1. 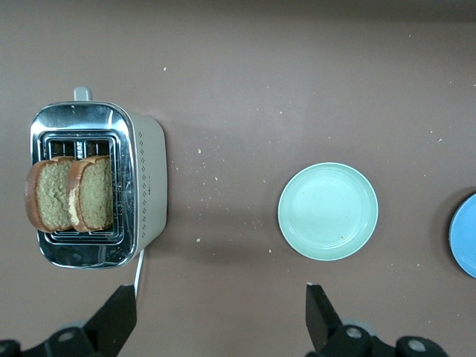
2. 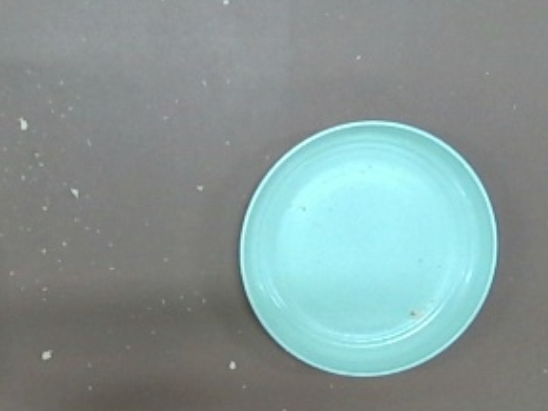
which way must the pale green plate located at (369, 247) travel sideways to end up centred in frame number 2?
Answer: left
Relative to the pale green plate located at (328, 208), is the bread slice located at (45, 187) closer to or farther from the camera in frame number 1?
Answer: closer
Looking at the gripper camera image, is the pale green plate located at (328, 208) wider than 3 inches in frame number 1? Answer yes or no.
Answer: yes
